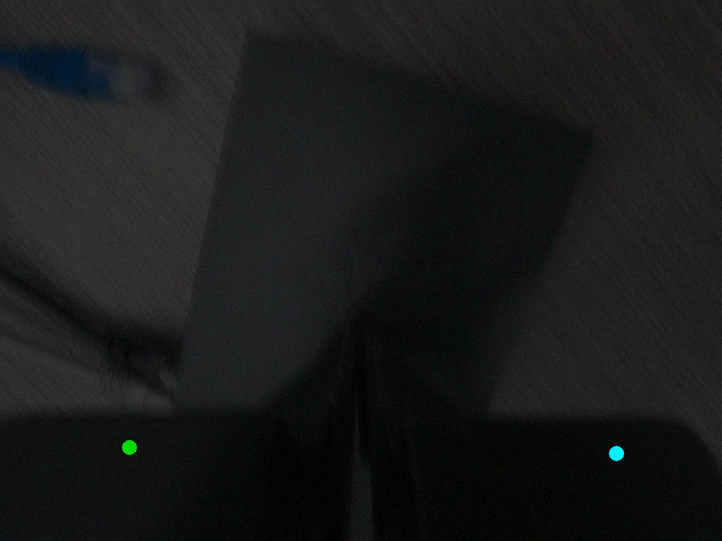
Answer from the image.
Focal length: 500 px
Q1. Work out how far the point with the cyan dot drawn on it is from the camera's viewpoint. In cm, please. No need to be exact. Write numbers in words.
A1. three centimetres

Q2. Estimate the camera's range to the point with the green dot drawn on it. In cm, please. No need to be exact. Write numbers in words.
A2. three centimetres

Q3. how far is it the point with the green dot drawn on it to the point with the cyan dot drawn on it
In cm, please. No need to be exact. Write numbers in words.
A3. three centimetres

